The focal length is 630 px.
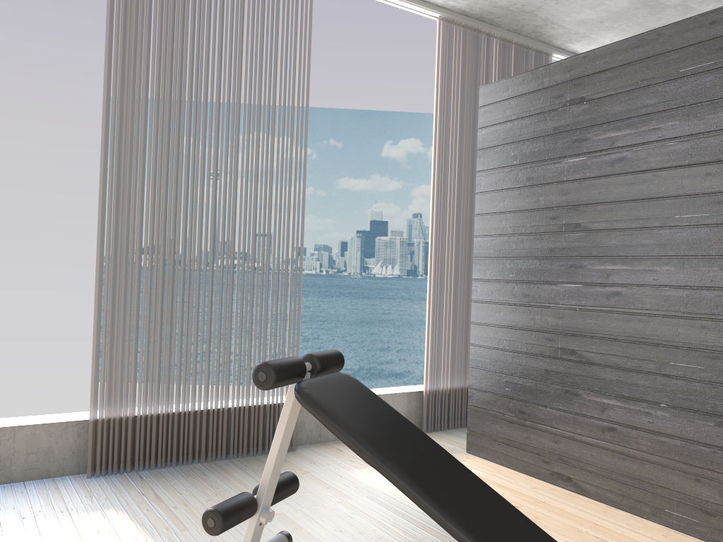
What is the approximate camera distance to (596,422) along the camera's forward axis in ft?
9.61

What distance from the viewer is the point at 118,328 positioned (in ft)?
10.0

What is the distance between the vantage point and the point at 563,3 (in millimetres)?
3934

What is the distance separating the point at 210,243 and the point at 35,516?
1.46m

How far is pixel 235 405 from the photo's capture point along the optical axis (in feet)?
11.4

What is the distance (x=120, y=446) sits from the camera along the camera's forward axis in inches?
121

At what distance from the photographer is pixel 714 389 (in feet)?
8.14

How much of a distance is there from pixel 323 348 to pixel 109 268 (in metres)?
30.0

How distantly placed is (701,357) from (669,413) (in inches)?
11.1

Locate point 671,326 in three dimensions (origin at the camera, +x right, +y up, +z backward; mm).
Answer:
(1307, -234, -2642)

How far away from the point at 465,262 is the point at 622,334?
1531mm

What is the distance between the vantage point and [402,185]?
108 feet

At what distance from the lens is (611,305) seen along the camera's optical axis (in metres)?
2.89

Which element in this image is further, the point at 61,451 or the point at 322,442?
the point at 322,442

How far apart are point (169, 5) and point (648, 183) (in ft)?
8.13

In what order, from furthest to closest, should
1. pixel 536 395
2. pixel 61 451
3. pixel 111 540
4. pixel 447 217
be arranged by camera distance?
pixel 447 217, pixel 536 395, pixel 61 451, pixel 111 540

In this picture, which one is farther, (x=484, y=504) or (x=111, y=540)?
(x=111, y=540)

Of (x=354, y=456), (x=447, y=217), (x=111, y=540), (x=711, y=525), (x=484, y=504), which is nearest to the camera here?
(x=484, y=504)

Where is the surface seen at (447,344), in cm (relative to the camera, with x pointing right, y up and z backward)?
(58, -49, -417)

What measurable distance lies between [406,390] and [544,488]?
4.15ft

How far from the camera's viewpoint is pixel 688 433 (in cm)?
257

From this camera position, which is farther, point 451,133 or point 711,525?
point 451,133

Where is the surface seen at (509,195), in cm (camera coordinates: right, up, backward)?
(81, 41, -344)
